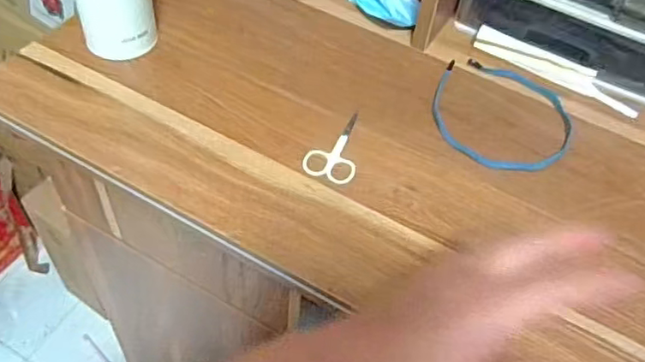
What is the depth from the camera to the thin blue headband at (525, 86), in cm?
53.3
